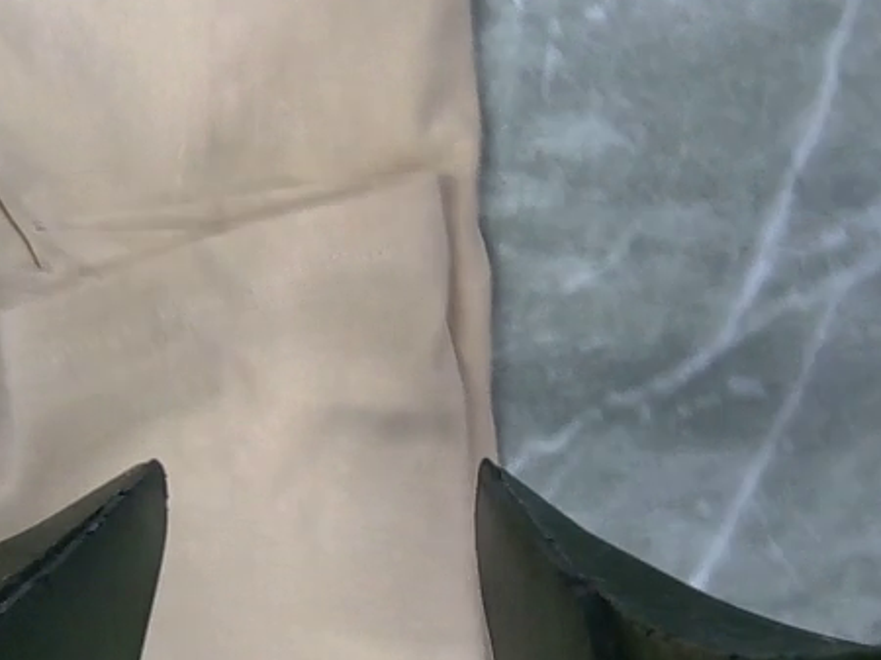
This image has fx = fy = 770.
Prompt: What's the spacing between the jaw tips and the tan cloth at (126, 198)? (Unit: mm) Tell me briefly.
Response: I estimate 96 millimeters.

